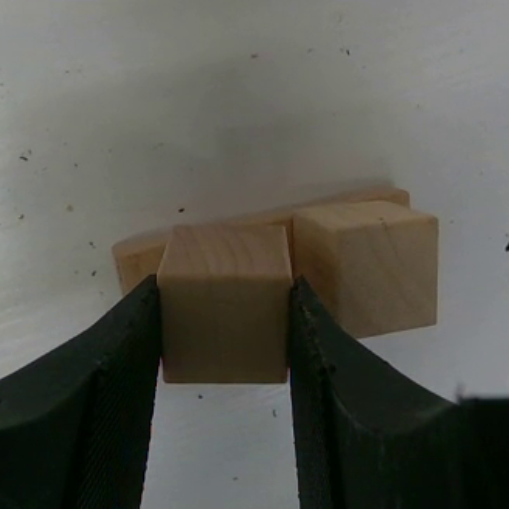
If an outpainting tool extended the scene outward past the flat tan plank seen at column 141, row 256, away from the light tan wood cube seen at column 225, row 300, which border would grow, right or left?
left
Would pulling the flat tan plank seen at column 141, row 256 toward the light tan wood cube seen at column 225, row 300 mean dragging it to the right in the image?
yes
